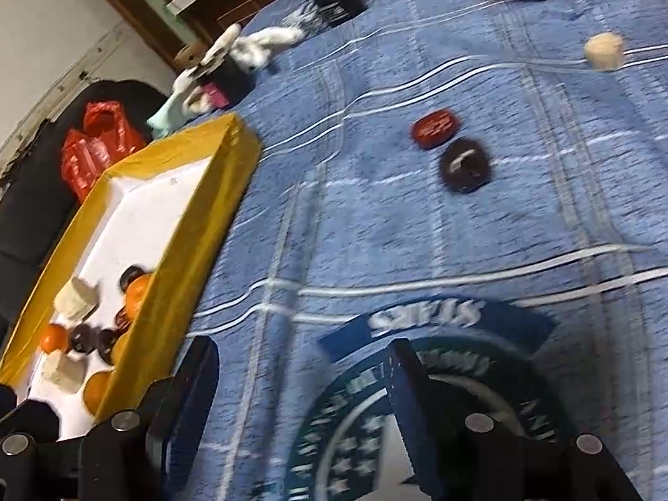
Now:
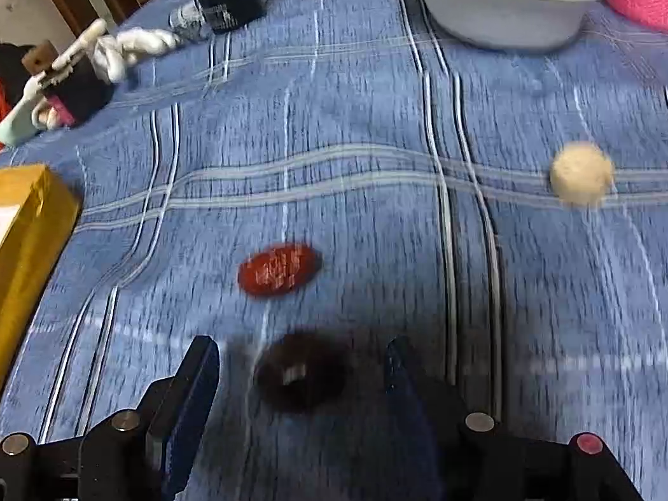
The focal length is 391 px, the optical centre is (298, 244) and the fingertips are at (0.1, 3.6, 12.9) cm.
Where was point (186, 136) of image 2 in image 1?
[347, 77]
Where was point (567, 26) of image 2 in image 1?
out of view
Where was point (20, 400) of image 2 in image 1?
[233, 271]
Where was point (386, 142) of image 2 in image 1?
[482, 53]
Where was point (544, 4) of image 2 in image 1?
out of view
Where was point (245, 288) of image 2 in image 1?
[418, 140]
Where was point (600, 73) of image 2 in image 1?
out of view
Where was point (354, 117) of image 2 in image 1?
[459, 45]
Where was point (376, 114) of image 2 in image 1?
[471, 42]
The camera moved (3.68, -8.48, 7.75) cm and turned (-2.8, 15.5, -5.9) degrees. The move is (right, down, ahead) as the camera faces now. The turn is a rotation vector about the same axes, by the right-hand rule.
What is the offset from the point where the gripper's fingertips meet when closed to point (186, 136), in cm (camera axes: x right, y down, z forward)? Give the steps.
Match in image 1: (347, 77)
Lens distortion: too large to triangulate
Depth ≈ 21.3 cm
Right of the camera ≈ -6.5 cm
Down from the camera ≈ -6.2 cm
Offset = (right, down, depth) - fingertips = (-6.5, -6.2, 21.3) - (0.1, 3.6, 12.9) = (-6.6, -9.8, 8.4) cm
Between the fingers? no
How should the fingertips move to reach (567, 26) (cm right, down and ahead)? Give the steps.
Match in image 1: out of view, so can't triangulate
Depth ≈ 16.9 cm
Right of the camera ≈ 16.5 cm
Down from the camera ≈ -13.3 cm
Offset = (right, down, depth) - fingertips = (16.5, -13.3, 16.9) - (0.1, 3.6, 12.9) = (16.4, -16.9, 4.0) cm
Between the fingers? no
